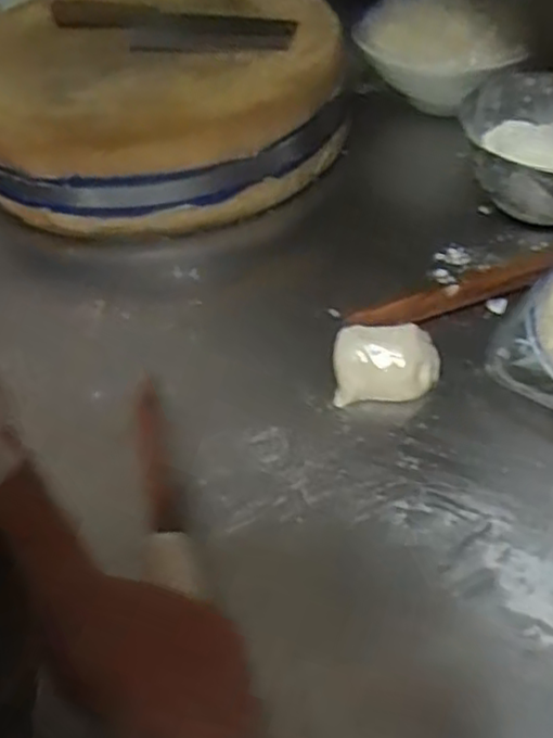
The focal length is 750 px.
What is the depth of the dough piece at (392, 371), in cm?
66.2
